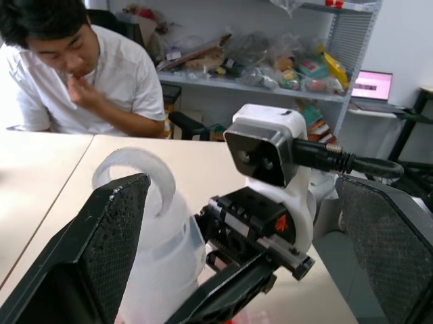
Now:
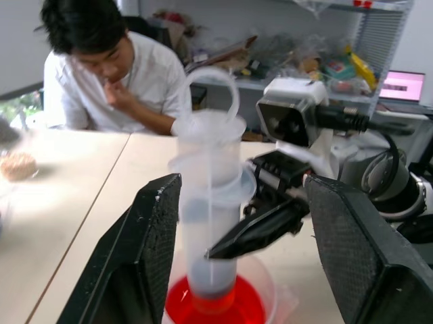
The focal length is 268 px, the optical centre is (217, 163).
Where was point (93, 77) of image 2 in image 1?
[54, 74]
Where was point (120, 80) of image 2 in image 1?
[84, 77]
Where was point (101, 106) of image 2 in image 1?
[63, 105]
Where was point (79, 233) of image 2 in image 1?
[26, 251]
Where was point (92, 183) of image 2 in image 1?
[46, 191]
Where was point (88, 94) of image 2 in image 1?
[49, 92]
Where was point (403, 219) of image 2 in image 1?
hidden
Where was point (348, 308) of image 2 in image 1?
on the gripper
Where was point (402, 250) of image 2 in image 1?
on the gripper
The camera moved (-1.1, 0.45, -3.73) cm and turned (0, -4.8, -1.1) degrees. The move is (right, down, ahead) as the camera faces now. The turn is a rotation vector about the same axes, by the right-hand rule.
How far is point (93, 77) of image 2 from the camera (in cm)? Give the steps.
In image 1: (54, 74)
Lens distortion: small
With the camera's turn undone = (54, 74) rotated by (0, 4.8, 1.1) degrees = (85, 75)
Disparity in x = 85 - 93 = -8 px, too small to triangulate
Estimated depth ≈ 85.5 cm
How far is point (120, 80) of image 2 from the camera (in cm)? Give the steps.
In image 1: (84, 77)
Lens distortion: small
With the camera's turn undone = (84, 77) rotated by (0, 4.8, 1.1) degrees = (113, 78)
Disparity in x = 113 - 120 = -7 px, too small to triangulate
Estimated depth ≈ 83.1 cm
